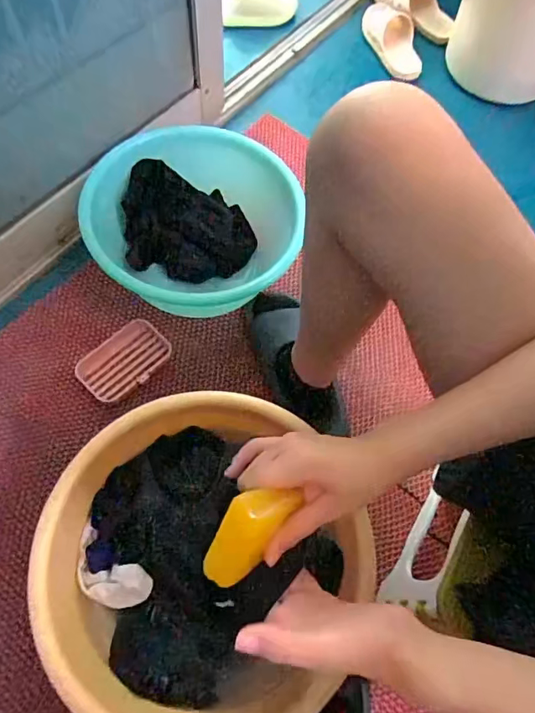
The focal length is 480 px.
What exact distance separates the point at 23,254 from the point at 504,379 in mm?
669

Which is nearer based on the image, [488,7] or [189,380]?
[189,380]

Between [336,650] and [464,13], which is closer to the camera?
[336,650]

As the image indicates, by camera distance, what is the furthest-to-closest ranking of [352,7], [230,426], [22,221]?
[352,7], [22,221], [230,426]

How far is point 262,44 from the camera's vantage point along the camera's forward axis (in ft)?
3.351

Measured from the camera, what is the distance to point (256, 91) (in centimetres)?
95.1

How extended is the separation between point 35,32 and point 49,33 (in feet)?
0.054

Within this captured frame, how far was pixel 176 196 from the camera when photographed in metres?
0.800

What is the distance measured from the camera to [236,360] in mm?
740

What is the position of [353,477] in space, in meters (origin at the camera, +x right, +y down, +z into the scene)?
(0.061, 0.087, 0.343)

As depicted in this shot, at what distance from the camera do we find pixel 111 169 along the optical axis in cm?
73.7

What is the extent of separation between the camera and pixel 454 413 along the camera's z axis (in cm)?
35.3

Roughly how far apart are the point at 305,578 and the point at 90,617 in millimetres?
333

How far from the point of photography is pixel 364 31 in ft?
3.399

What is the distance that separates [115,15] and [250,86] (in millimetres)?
337

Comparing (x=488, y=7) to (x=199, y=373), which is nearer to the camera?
(x=199, y=373)

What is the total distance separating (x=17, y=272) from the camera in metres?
0.718

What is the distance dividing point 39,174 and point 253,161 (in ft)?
1.055

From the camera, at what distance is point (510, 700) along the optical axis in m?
0.267

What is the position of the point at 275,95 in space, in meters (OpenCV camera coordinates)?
(0.016, -0.524, 0.963)

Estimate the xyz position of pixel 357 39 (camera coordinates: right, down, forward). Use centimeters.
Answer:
(19.8, -69.4, 105.3)

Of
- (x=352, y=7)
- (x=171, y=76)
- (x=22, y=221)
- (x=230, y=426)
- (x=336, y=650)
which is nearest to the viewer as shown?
(x=336, y=650)

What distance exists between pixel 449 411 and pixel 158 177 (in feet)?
2.025
